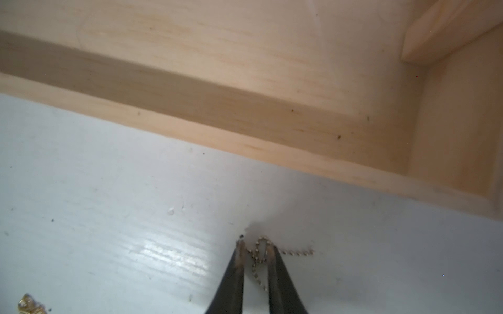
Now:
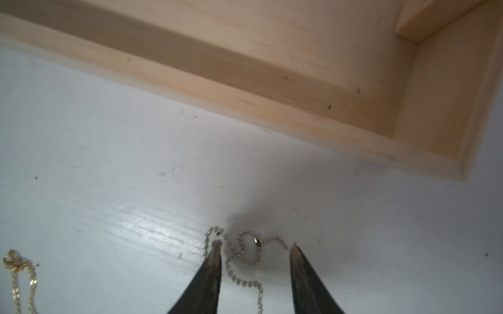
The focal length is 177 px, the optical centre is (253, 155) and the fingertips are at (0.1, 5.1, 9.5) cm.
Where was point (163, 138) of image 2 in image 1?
[172, 175]
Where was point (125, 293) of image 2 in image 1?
out of view
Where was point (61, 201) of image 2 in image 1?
[74, 243]
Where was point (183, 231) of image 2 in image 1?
[193, 271]
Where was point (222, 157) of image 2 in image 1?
[231, 192]
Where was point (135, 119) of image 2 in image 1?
[144, 158]
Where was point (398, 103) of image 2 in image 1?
[411, 129]
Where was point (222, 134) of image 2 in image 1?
[230, 170]
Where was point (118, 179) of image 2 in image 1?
[128, 218]
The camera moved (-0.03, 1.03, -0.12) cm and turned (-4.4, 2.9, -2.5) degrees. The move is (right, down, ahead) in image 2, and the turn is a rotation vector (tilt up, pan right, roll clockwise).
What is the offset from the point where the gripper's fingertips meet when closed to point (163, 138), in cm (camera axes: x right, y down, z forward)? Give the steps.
Same point in image 1: (172, 175)
Lens distortion: small, but non-square pixels can throw off triangulation
Depth by eye ≈ 9.8 cm
Right of the camera = (x - centre x) * depth / focal length = (163 - 253) * 9.8 / 177 = -5.0 cm
Down from the camera = (y - centre y) * depth / focal length = (138 - 155) * 9.8 / 177 = -0.9 cm
From the fingertips = (right, down, depth) - fingertips = (-5.0, -0.9, 9.8) - (0.1, 5.1, 9.5) = (-5.1, -6.0, 0.3) cm
Between the fingers? no
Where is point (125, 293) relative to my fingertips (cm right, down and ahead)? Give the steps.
Same point in image 1: out of view, so can't triangulate
Depth by eye ≈ 10.3 cm
Right of the camera ≈ -7.5 cm
Down from the camera ≈ 7.5 cm
From the fingertips = (right, down, depth) - fingertips = (-7.5, 7.5, 10.3) - (0.1, 5.1, 9.5) = (-7.6, 2.4, 0.8) cm
Between the fingers? no
